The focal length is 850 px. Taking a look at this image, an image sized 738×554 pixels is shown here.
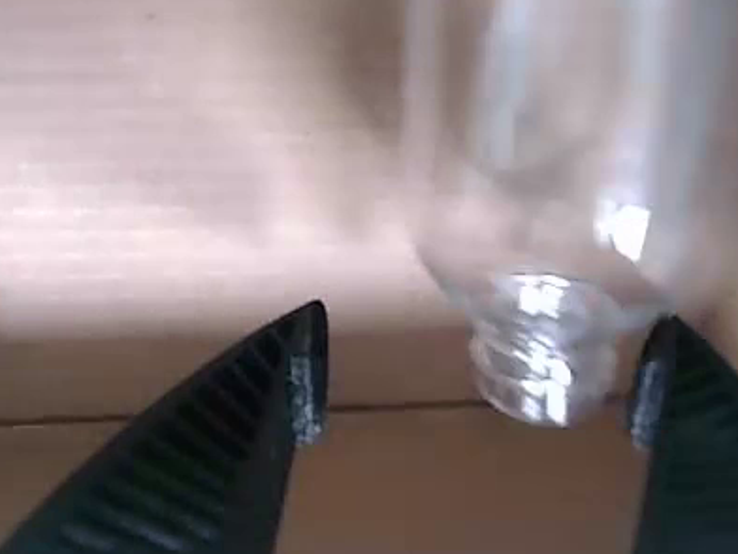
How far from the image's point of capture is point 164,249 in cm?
14.0

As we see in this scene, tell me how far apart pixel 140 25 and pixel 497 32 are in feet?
0.17

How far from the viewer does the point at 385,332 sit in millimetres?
150

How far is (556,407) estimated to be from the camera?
15.1cm

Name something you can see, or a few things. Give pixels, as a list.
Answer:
- clear bottle (571, 138)

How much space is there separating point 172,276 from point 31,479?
1.55 inches

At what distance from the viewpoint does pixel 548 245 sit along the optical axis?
144 millimetres

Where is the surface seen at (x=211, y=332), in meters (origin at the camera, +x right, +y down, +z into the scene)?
(-0.027, 0.010, 0.147)

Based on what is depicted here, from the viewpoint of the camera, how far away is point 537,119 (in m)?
0.13

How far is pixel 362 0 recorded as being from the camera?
4.88 inches

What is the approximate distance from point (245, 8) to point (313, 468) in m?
0.07

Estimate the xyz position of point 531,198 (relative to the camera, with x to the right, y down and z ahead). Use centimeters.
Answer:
(2.7, -1.3, 14.0)

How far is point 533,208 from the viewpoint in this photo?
0.14 meters

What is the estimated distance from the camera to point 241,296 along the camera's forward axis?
0.14 meters

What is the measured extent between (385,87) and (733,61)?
0.180 feet
